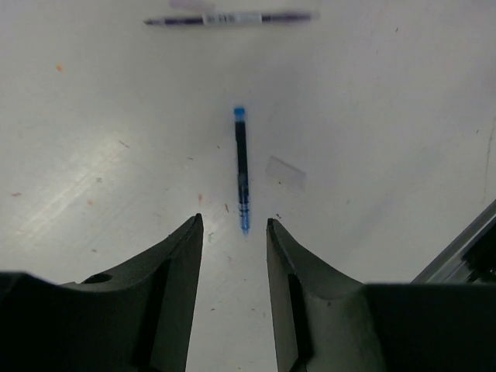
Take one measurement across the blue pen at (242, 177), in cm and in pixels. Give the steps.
Real size ≈ 12.2 cm
Endpoints: (239, 106), (245, 235)
Size in pixels = √((245 − 239)² + (235 − 106)²) = 129 px
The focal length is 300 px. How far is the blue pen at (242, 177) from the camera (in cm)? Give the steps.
Depth = focal length × real size ÷ size in pixels = 300 × 12.2 ÷ 129 = 28.4 cm
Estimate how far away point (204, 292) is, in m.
0.30
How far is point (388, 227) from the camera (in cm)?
33.4
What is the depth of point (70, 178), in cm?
25.3
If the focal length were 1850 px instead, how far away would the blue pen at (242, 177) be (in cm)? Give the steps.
Depth = focal length × real size ÷ size in pixels = 1850 × 12.2 ÷ 129 = 175.0 cm
